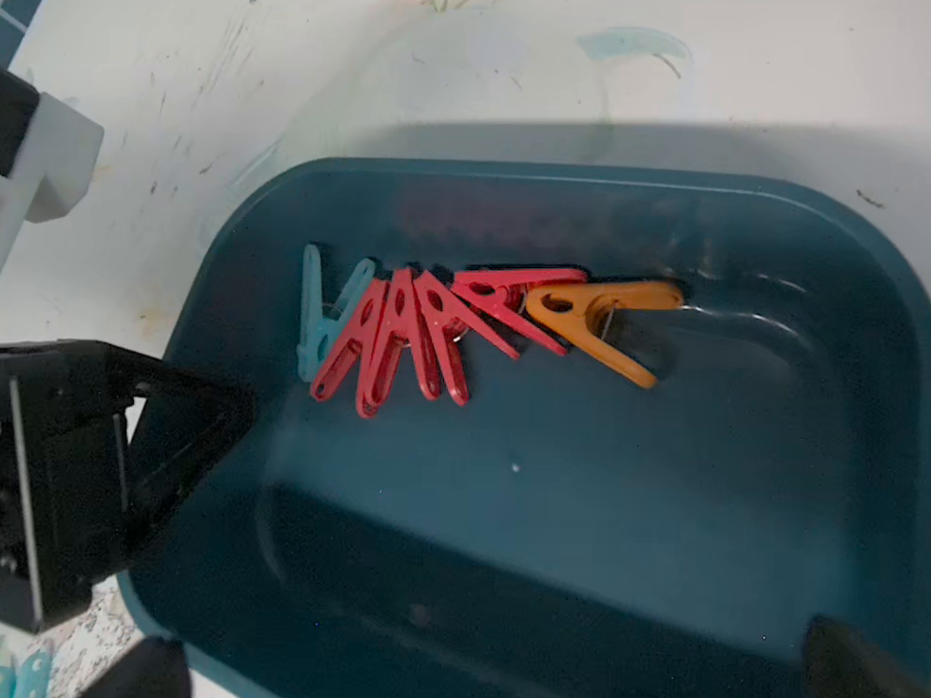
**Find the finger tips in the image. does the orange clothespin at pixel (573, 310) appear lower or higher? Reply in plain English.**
The orange clothespin at pixel (573, 310) is higher in the image.

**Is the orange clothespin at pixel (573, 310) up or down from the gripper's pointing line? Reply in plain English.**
In gripper coordinates, the vertical direction toward the orange clothespin at pixel (573, 310) is down.

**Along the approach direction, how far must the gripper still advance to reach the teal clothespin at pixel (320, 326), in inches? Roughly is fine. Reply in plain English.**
That'd be 7 inches.

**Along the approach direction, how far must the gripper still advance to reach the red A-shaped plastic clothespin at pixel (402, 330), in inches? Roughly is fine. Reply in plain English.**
That'd be 7 inches.

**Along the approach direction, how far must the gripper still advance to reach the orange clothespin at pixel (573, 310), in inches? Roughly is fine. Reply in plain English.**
That'd be 6 inches.

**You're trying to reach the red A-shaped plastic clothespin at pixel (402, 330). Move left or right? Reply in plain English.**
Going by the photo, left.

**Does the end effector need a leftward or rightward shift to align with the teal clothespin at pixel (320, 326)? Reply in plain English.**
Should be left.

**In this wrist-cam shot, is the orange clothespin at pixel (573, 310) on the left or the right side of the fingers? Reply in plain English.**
Right, judging by the image.

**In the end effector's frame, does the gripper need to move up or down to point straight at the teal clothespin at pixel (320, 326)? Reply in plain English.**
To aim directly at the teal clothespin at pixel (320, 326), the end effector must shift, in its own frame, down.

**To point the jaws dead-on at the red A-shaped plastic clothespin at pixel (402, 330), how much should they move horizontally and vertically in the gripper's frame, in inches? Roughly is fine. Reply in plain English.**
It's 1 inch left and 2 inches down in the gripper's frame.

